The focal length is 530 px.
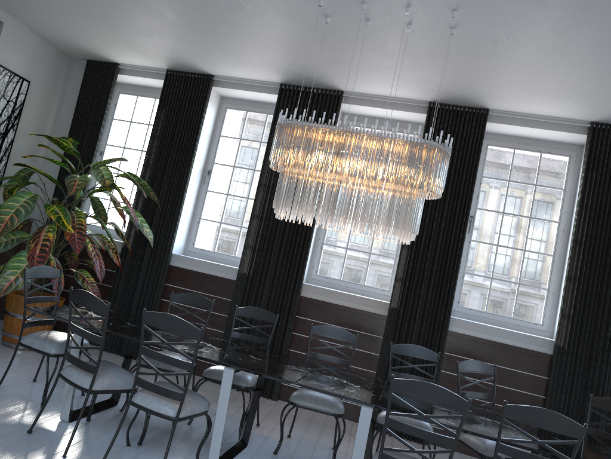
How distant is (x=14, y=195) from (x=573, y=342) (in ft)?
17.6

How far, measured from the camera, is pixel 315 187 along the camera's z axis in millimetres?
3642

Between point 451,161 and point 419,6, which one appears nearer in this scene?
point 419,6

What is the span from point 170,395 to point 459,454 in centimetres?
311

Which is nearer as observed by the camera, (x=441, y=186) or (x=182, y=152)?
(x=441, y=186)

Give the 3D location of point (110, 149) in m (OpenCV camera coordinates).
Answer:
(-2.52, -0.76, 6.81)

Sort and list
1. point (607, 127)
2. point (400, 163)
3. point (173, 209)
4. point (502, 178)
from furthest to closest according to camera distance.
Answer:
1. point (173, 209)
2. point (502, 178)
3. point (607, 127)
4. point (400, 163)

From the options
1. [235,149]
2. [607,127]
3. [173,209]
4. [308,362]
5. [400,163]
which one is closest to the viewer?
[400,163]

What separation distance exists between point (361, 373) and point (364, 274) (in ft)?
3.47

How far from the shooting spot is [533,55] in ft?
13.2

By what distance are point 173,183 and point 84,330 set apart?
2914mm

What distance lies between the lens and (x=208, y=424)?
341cm

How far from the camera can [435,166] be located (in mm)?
3472

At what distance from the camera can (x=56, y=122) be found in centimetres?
664

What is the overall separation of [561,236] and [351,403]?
269cm

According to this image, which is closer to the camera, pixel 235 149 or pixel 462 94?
pixel 462 94

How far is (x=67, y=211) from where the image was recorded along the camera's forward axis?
501cm

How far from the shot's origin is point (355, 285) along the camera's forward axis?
5.75 metres

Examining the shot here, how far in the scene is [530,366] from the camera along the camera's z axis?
4.91m

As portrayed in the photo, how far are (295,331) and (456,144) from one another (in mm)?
2520

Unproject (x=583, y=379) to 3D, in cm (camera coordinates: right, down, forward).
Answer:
(250, 154, 475)

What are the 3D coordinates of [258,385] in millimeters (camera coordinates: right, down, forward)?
(-359, 1336, 3998)

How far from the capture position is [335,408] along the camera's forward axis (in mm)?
3904
